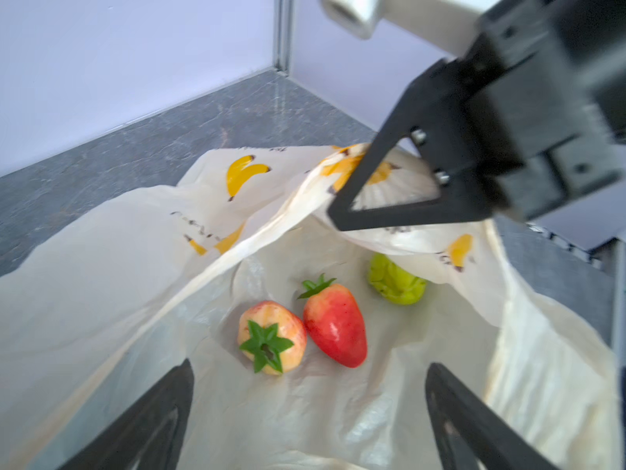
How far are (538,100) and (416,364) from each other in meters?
0.265

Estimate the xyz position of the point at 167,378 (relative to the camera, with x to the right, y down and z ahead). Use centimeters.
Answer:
(-4.6, 4.2, 8.1)

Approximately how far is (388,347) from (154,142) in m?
0.437

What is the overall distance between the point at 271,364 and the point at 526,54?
24.5 cm

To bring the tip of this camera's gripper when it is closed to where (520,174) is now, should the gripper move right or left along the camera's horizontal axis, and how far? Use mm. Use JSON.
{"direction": "right", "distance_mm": 75}

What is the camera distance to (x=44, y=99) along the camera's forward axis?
35.0cm

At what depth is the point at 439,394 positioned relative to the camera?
0.088m

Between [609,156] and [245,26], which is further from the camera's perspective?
[245,26]

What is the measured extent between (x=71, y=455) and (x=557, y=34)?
358 mm

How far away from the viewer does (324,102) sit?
559mm

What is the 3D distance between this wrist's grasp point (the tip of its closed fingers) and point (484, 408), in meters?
0.055

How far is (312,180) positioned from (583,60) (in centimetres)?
10.7

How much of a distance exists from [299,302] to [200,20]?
0.493 meters

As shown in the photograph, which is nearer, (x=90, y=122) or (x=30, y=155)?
(x=30, y=155)

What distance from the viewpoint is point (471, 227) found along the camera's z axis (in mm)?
148

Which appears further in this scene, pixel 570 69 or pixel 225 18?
pixel 225 18

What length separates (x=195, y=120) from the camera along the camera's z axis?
458 millimetres

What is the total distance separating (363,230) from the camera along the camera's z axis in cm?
16.0

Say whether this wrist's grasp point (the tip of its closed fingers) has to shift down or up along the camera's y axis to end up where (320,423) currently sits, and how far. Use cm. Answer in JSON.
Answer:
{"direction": "down", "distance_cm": 11.2}

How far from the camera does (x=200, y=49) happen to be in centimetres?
48.5

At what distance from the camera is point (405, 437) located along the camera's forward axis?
0.819ft

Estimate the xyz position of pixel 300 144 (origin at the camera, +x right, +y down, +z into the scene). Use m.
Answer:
(-0.022, -0.150, 0.465)

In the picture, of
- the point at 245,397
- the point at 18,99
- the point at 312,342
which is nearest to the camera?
the point at 245,397

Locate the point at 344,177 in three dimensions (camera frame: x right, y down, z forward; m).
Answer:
(0.018, -0.031, 0.152)

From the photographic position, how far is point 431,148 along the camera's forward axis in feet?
0.391

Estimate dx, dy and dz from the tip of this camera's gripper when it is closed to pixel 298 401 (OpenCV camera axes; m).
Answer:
(-0.010, 0.097, 0.156)

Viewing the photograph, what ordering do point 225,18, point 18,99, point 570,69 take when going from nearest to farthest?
point 570,69 < point 18,99 < point 225,18
